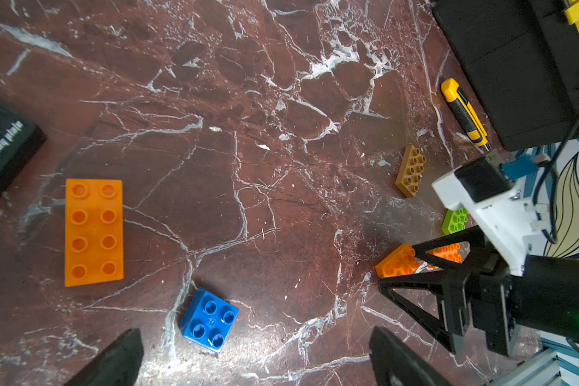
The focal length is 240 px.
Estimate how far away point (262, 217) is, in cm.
22.3
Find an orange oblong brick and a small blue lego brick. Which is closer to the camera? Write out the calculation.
Orange oblong brick: at (400, 264), depth ≈ 28.9 cm
Small blue lego brick: at (207, 321), depth ≈ 17.2 cm
Compare the depths: 17.2 < 28.9
Closer to the camera: small blue lego brick
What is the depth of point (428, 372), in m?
0.068
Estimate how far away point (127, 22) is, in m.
0.188
